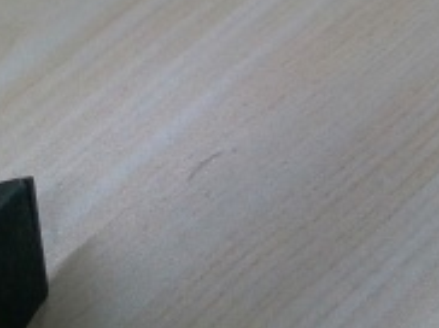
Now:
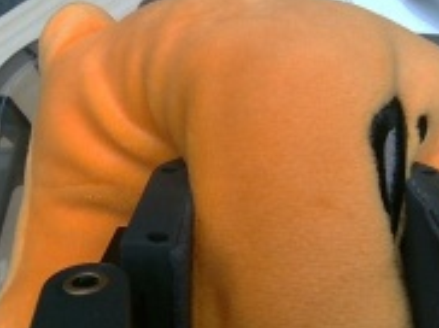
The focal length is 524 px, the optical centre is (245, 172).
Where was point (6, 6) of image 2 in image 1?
out of view
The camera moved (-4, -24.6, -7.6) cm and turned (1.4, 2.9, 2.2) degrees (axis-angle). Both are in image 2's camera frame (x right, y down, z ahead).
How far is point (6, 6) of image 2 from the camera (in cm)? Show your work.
Match in image 1: out of view, so can't triangulate
Depth: about 122.0 cm
